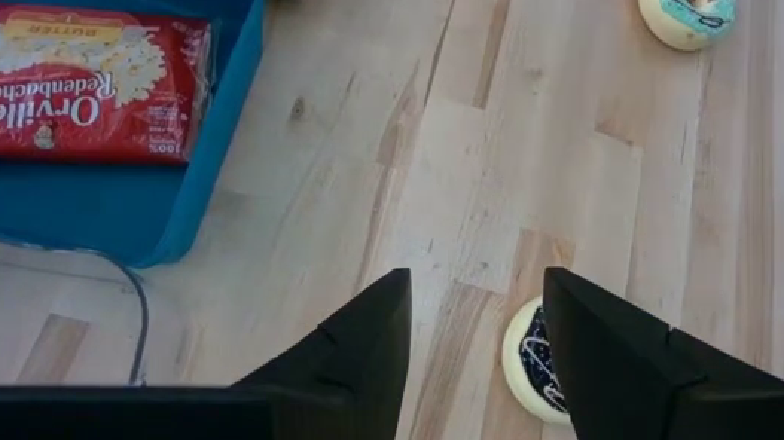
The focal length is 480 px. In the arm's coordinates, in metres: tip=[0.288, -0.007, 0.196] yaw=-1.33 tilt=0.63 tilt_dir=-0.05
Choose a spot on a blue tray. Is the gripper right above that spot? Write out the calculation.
Blue tray: pixel (124, 211)
Where the gripper would land: (388, 311)
Error right in the image ~ -0.163 m
Error up in the image ~ 0.058 m
Image right, in the arm's axes = (cos(yaw), sin(yaw)) = (cos(-1.33), sin(-1.33)) = (0.238, -0.971)
Image up, in the arm's axes = (-sin(yaw), cos(yaw)) = (0.971, 0.238)
Move = error right * image right + error up * image up = -0.163 * (0.238, -0.971) + 0.058 * (0.971, 0.238) = (0.018, 0.172) m
Target = tip + move = (0.288, -0.007) + (0.018, 0.172) = (0.306, 0.165) m
Length of the move = sqrt(0.018**2 + 0.172**2) = 0.173 m
Lined up (within 0.02 m)? 0.173 >= 0.02, so no
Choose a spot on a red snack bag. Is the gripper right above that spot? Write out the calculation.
Red snack bag: pixel (84, 79)
Where the gripper would land: (388, 311)
Error right in the image ~ -0.183 m
Error up in the image ~ 0.129 m
Image right, in the arm's axes = (cos(yaw), sin(yaw)) = (cos(-1.33), sin(-1.33)) = (0.238, -0.971)
Image up, in the arm's axes = (-sin(yaw), cos(yaw)) = (0.971, 0.238)
Move = error right * image right + error up * image up = -0.183 * (0.238, -0.971) + 0.129 * (0.971, 0.238) = (0.082, 0.208) m
Target = tip + move = (0.288, -0.007) + (0.082, 0.208) = (0.370, 0.201) m
Length of the move = sqrt(0.082**2 + 0.208**2) = 0.224 m
Lined up (within 0.02 m)? 0.224 >= 0.02, so no
